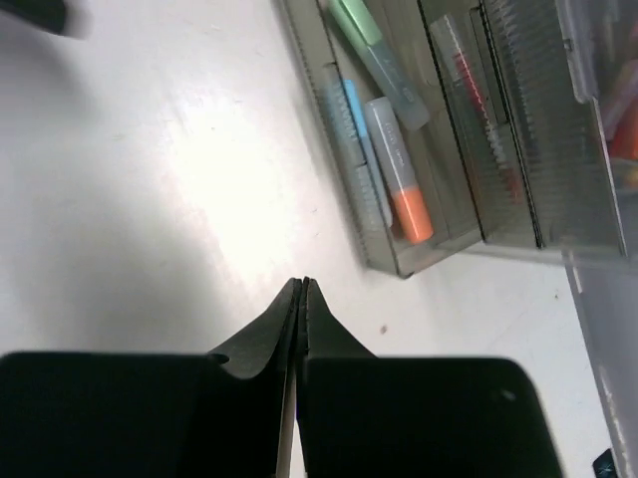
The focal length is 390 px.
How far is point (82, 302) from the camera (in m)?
0.257
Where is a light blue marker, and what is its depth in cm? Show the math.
Pixel: (351, 90)
Edges: (347, 80), (390, 225)
Size in the image = √((390 − 347)² + (225 − 80)²) = 151 px
Actual size ≈ 11.4 cm
Depth = focal length × actual size ÷ size in the image = 390 × 11.4 ÷ 151 = 29.4 cm
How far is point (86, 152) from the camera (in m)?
0.253
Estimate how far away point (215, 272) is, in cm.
28.6
